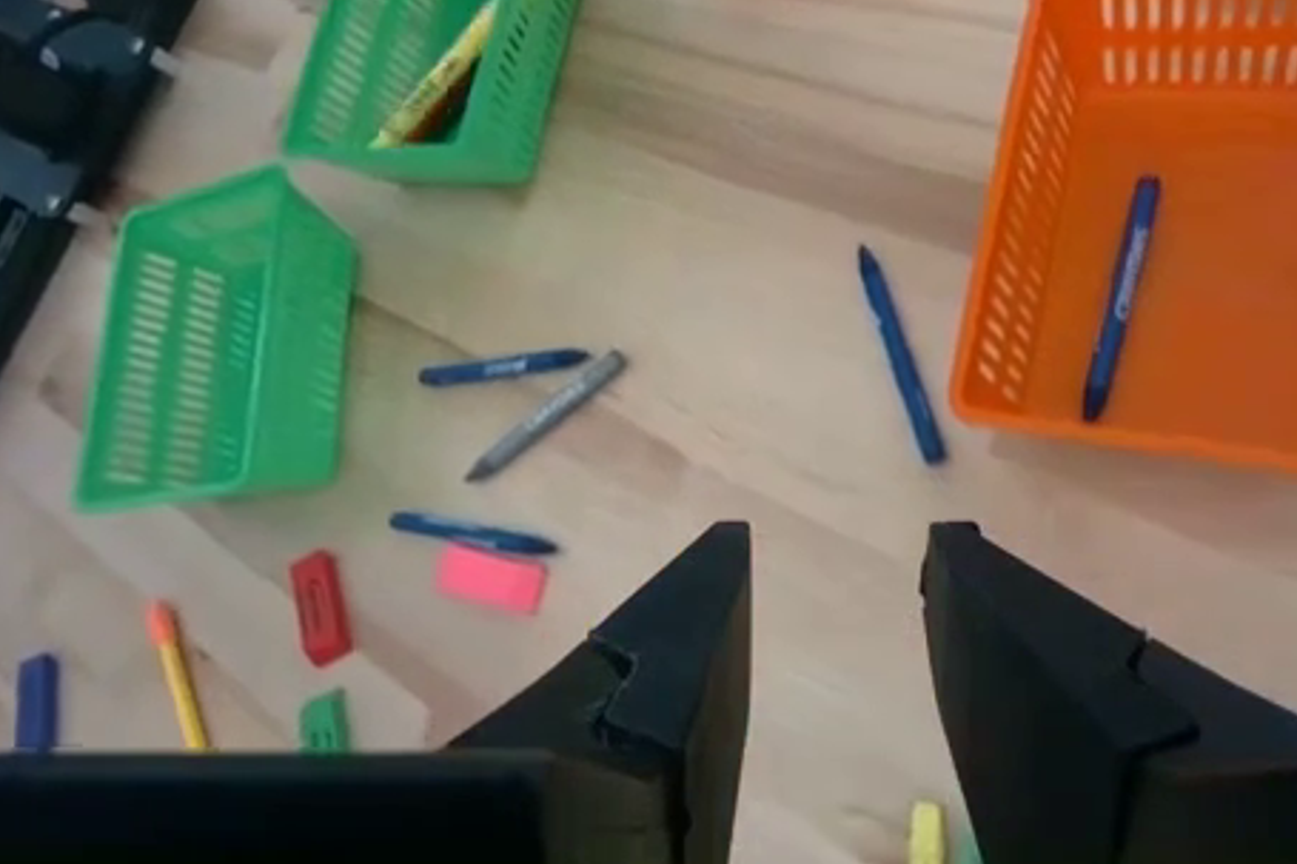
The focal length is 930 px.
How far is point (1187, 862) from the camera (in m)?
0.06
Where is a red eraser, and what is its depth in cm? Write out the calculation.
Position in the image: (326, 637)
Endpoints: (308, 556), (331, 659)
Span in pixels = sqrt((331 - 308)^2 + (659 - 556)^2) = 106 px
Physical span ≈ 4.9 cm
Depth = focal length * physical span / span in pixels = 930 * 4.9 / 106 = 43.0 cm
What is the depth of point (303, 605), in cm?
41.6
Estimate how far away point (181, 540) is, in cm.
46.8
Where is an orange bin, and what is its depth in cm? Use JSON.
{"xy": [1238, 75], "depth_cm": 30.5}
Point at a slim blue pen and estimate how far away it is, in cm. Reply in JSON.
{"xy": [534, 363], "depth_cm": 39.9}
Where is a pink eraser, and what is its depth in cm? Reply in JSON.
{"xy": [491, 580], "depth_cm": 38.1}
